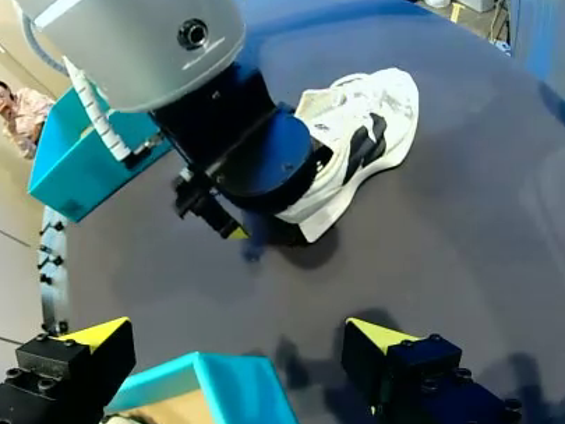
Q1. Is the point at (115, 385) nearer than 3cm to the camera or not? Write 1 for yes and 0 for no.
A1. 0

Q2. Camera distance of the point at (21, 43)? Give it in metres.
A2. 1.455m.

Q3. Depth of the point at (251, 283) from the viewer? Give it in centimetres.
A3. The depth is 35.6cm.

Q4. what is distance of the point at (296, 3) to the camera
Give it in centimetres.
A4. Roughly 66.9cm from the viewpoint.

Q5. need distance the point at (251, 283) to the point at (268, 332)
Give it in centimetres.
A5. ~6.6cm

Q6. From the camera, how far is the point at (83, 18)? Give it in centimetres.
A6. Looks like 7.8cm.

